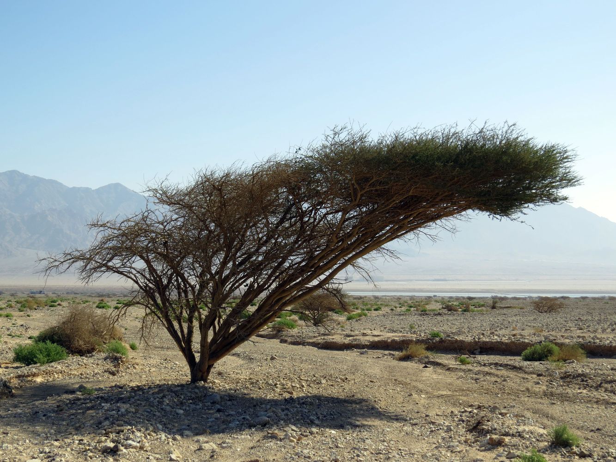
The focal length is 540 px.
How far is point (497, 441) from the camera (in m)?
8.688
